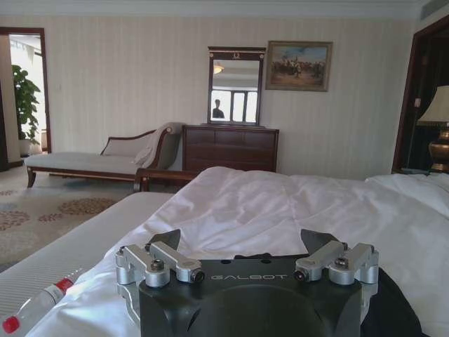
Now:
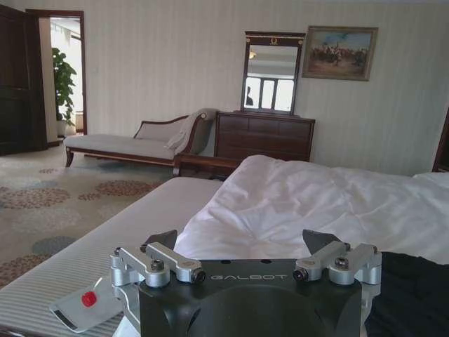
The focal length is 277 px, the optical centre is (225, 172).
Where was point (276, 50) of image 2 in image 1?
[240, 64]
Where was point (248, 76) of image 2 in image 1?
[214, 89]
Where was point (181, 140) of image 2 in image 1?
[148, 155]
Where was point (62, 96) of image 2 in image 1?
[24, 114]
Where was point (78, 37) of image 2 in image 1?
[41, 54]
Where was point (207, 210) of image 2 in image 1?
[144, 223]
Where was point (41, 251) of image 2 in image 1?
out of view
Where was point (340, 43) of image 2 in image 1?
[299, 57]
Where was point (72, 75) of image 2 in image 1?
[35, 92]
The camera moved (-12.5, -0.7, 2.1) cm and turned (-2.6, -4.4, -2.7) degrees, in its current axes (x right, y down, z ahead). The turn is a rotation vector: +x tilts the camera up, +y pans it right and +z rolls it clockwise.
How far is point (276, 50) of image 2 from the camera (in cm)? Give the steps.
Match in image 1: (240, 64)
Lens distortion: small
Corrected for the turn = (240, 64) rotated by (2.6, 4.4, 2.7) degrees = (267, 50)
Shift in x = 267 − 276 = -9 px, too small to triangulate
Depth ≈ 346.5 cm
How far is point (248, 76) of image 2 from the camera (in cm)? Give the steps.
Match in image 1: (214, 89)
Lens distortion: small
Corrected for the turn = (214, 89) rotated by (2.6, 4.4, 2.7) degrees = (240, 75)
Shift in x = 240 − 248 = -8 px, too small to triangulate
Depth ≈ 358.9 cm
